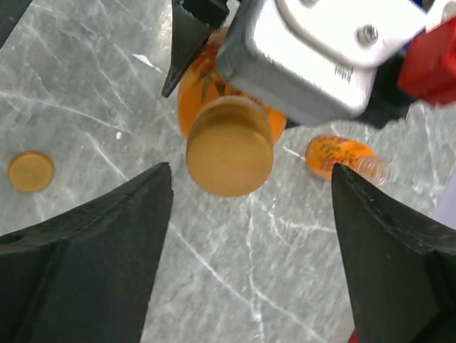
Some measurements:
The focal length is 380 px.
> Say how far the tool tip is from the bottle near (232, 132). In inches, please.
0.9
